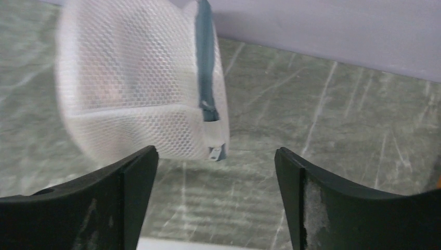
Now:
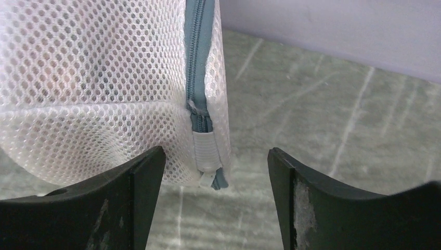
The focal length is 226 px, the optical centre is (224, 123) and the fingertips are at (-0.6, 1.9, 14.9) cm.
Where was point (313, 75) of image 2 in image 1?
[287, 70]
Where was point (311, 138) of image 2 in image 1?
[287, 121]
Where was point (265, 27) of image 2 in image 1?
[246, 33]
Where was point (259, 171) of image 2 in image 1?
[246, 149]
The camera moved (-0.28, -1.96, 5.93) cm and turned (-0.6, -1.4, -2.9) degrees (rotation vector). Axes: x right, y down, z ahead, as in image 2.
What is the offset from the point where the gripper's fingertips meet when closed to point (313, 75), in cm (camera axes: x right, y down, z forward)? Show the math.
Match in image 1: (287, 70)
Lens distortion: small
Without the rotation = (287, 70) rotated by (0.6, 1.4, 2.9) degrees = (296, 71)
Disparity in x = 296 - 313 = -17 px
Pixels from centre = 296 - 224 = 72 px
Depth = (focal length * move right - pixels from centre * move ahead) / disparity = (226 * (-0.28) - 72 * 5.93) / (-17) = (-63.28 - 426.96) / (-17) = -490.24 / (-17) = 28.8 cm
Right of the camera = (x - centre x) * depth / focal length = (313 - 224) * 28.8 / 226 = 11.3 cm
Down from the camera = (y - centre y) * depth / focal length = (75 - 123) * 28.8 / 226 = -6.1 cm
Offset = (right, down, depth) - fingertips = (11.3, -6.1, 28.8) - (-0.6, 1.9, 14.9) = (11.9, -8.0, 13.9) cm
Between the fingers? no
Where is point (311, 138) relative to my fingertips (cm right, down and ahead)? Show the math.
Match in image 1: (287, 121)
Lens distortion: small
Without the rotation = (287, 121) rotated by (0.6, 1.4, 2.9) degrees = (293, 122)
Disparity in x = 293 - 311 = -18 px
Pixels from centre = 293 - 224 = 69 px
Depth = (focal length * move right - pixels from centre * move ahead) / disparity = (226 * (-0.28) - 69 * 5.93) / (-18) = (-63.28 - 409.17) / (-18) = -472.45 / (-18) = 26.2 cm
Right of the camera = (x - centre x) * depth / focal length = (311 - 224) * 26.2 / 226 = 10.1 cm
Down from the camera = (y - centre y) * depth / focal length = (138 - 123) * 26.2 / 226 = 1.7 cm
Offset = (right, down, depth) - fingertips = (10.1, 1.7, 26.2) - (-0.6, 1.9, 14.9) = (10.7, -0.2, 11.3) cm
Between the fingers? no
